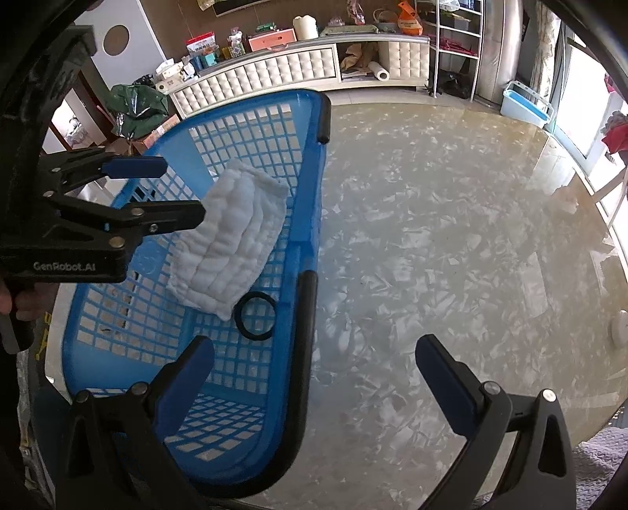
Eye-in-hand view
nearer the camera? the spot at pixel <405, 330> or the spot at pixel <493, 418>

spot at pixel <493, 418>

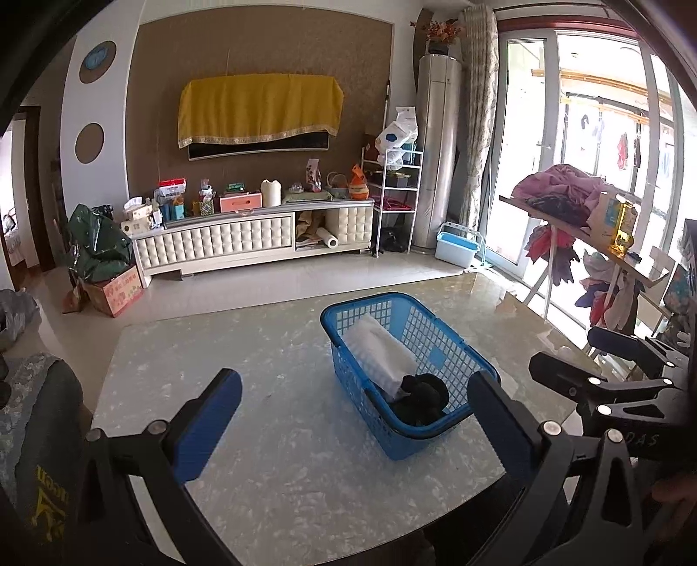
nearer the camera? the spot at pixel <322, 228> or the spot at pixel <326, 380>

spot at pixel <326, 380>

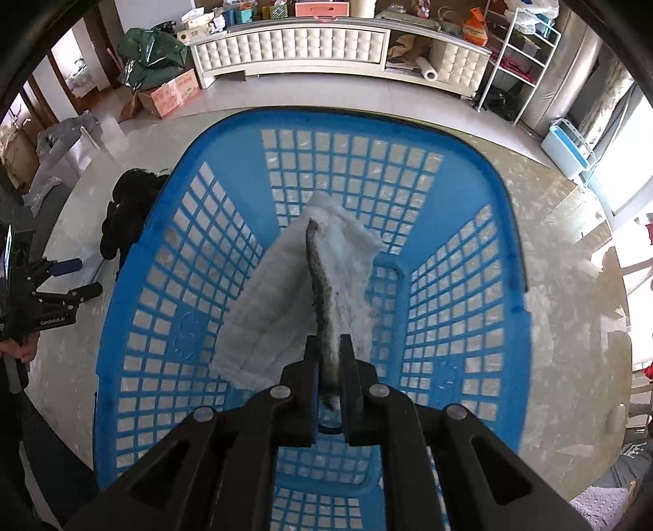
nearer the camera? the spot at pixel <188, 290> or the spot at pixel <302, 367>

spot at pixel <302, 367>

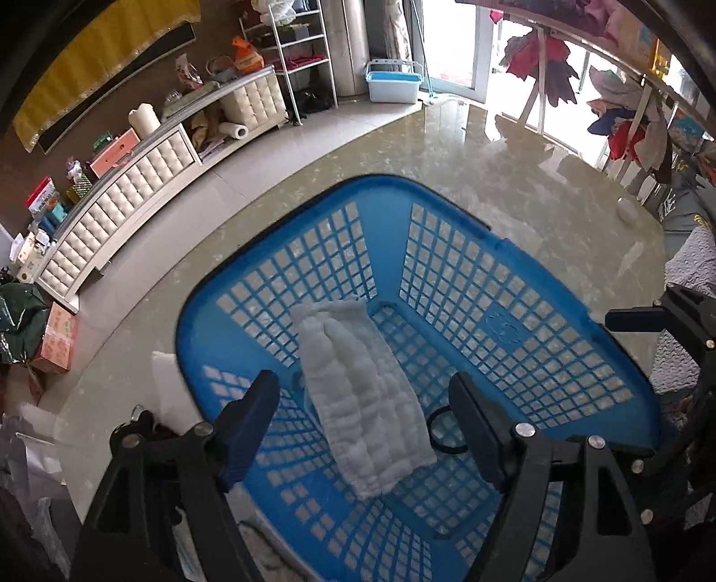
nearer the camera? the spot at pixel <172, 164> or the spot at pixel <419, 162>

spot at pixel <419, 162>

